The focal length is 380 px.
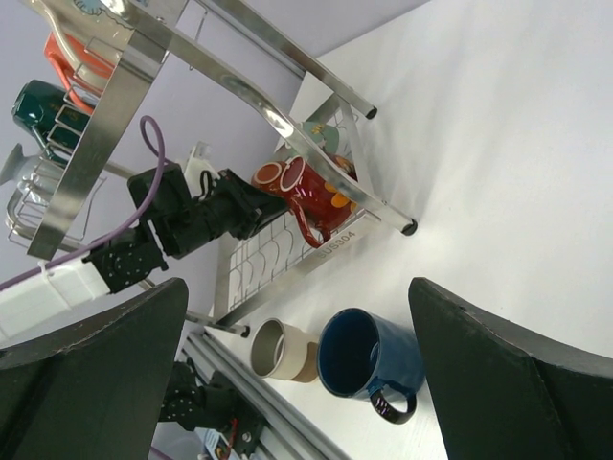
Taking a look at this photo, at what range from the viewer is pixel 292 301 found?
63.1 centimetres

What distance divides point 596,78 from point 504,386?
1.411ft

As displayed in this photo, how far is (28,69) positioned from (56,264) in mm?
463

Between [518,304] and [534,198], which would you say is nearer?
[518,304]

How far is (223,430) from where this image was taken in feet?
2.005

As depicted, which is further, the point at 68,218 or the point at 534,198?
the point at 68,218

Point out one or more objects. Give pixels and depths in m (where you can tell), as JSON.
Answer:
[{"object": "navy mug", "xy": [369, 357], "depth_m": 0.447}, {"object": "small brown cup", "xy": [280, 350]}]

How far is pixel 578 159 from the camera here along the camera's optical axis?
35.7cm

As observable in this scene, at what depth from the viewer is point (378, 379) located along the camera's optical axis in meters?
0.347

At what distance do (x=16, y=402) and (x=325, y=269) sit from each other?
1.778 ft

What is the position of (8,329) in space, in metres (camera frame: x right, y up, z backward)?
(-0.341, -0.110, -0.424)

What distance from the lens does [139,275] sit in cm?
47.8

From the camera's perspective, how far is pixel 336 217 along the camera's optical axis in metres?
0.511

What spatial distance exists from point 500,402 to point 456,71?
0.554m

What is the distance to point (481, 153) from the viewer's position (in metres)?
0.448

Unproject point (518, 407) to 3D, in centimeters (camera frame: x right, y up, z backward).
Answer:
(4.3, -3.5, -7.5)

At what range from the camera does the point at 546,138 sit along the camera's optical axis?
391mm

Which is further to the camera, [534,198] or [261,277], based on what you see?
[261,277]
